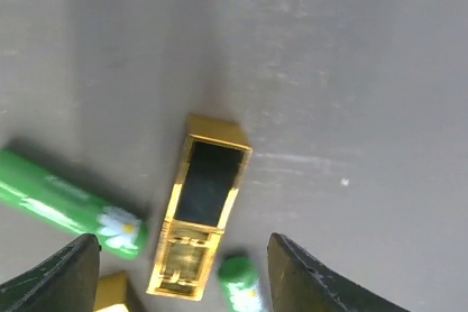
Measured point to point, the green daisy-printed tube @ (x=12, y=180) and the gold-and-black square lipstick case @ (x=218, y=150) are 79 mm apart.
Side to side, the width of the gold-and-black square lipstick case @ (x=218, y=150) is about 23 mm.
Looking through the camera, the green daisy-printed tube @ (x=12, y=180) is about 167 mm away.
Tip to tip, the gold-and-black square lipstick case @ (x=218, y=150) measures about 80 mm.
